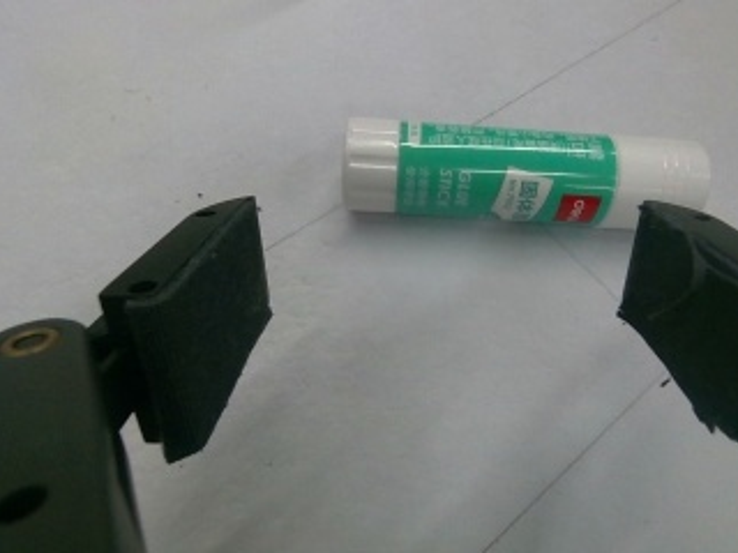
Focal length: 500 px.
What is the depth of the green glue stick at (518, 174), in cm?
13.1
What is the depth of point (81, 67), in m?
0.17
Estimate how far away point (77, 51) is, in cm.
16.8
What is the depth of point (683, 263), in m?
0.09
